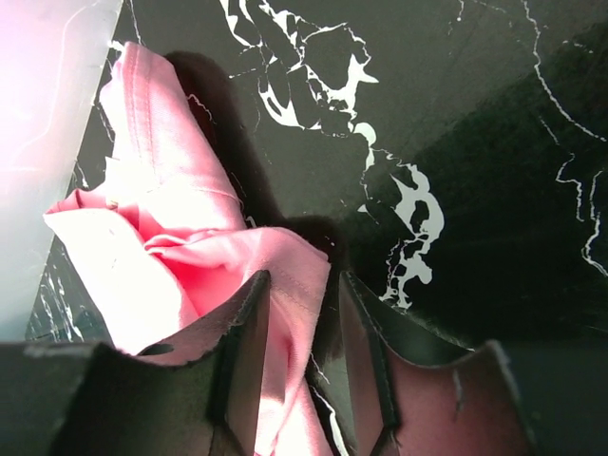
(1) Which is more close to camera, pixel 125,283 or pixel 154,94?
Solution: pixel 154,94
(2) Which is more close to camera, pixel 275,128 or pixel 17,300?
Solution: pixel 275,128
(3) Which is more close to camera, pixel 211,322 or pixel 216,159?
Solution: pixel 211,322
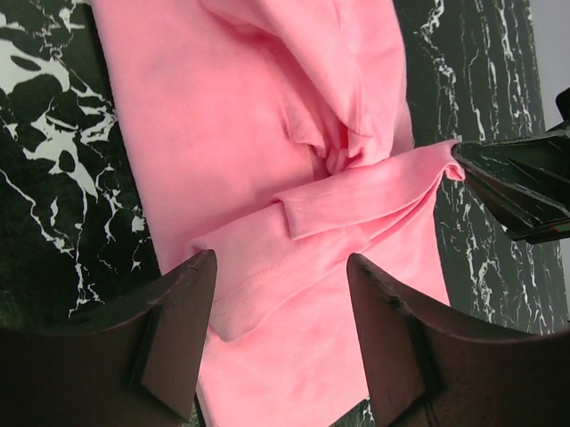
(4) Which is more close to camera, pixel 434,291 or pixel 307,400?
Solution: pixel 307,400
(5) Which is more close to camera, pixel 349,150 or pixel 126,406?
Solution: pixel 126,406
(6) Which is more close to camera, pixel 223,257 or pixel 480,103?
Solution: pixel 223,257
